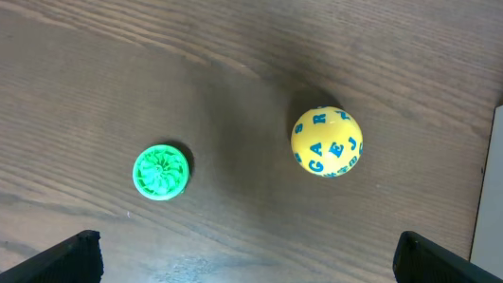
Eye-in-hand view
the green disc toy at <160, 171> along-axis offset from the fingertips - 17.3cm
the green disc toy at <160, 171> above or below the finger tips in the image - above
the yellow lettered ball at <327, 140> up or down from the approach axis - down
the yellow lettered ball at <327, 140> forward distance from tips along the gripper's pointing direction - 16.4cm
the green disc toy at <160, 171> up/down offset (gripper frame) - 8.1cm down
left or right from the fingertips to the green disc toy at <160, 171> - left
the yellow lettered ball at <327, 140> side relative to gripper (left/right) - right
